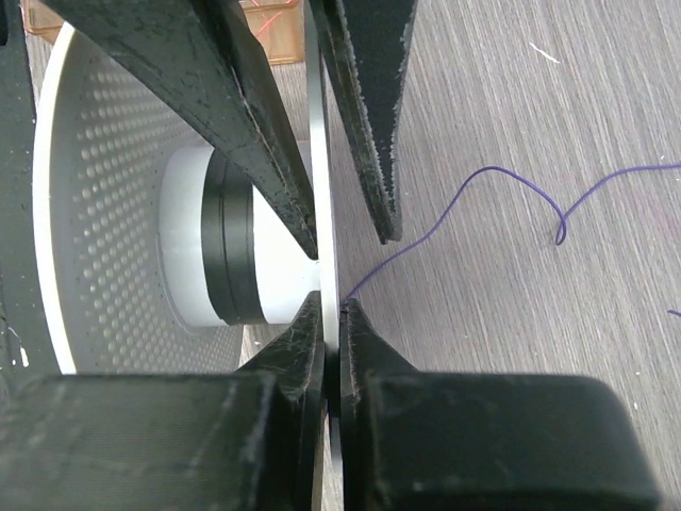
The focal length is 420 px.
### For my depth test, please say which of the point at (159, 245) and the point at (600, 62) is the farther object. Answer in a sentence.
Between the point at (159, 245) and the point at (600, 62), the more distant from the lens is the point at (600, 62).

### Which is farther from the spot the photo was taken from, the point at (142, 76) or the point at (315, 52)? Answer in a sentence.
Comparing the point at (142, 76) with the point at (315, 52), the object at greater depth is the point at (315, 52).

### Which is closer: the point at (336, 17), the point at (209, 266)? Answer in a sentence.
In this photo, of the point at (336, 17) and the point at (209, 266), the one closer to the camera is the point at (336, 17).

### what is distance of the point at (402, 281) to the camera
(Unit: centimetres) Tell me briefly.
The scene depth at the point at (402, 281) is 28.8 cm.

### Estimate how far the point at (159, 245) lies from the point at (336, 17) in the physical scene. (Unit: centimetres) Answer in a sentence.
Between the point at (336, 17) and the point at (159, 245), the distance is 10.6 cm.

### What's the spatial distance between the point at (209, 266) and the point at (142, 76)? (Unit: centimetres) Answer in a sentence.
As the crow flies, the point at (209, 266) to the point at (142, 76) is 8.8 cm.

### What's the straight distance from the point at (600, 62) over to the point at (402, 281)? (Unit: centimetres) Answer in a sentence.
Measured point to point, the point at (600, 62) and the point at (402, 281) are 21.7 cm apart.

